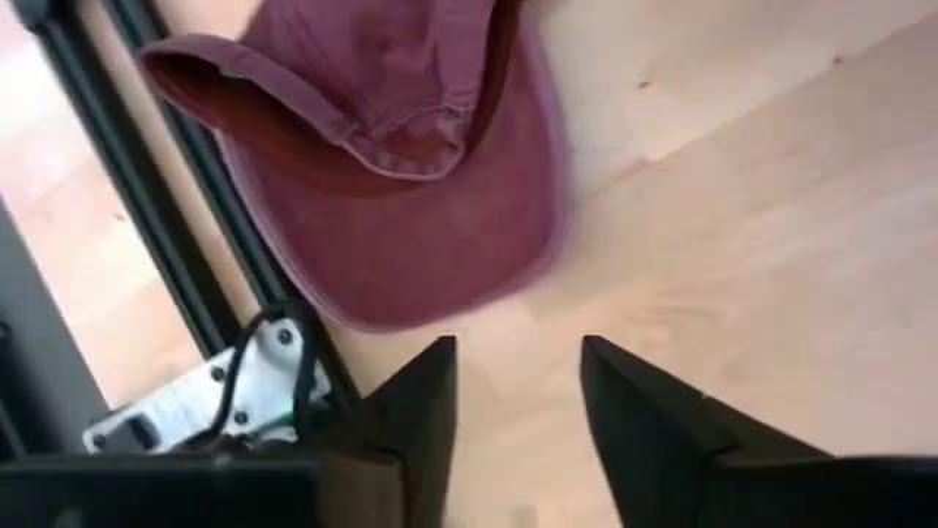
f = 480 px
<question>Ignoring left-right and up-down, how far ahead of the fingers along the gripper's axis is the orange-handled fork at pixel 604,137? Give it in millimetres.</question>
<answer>Not visible.</answer>
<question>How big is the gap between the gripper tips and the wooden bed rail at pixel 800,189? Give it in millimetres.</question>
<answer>No wooden bed rail in this image.</answer>
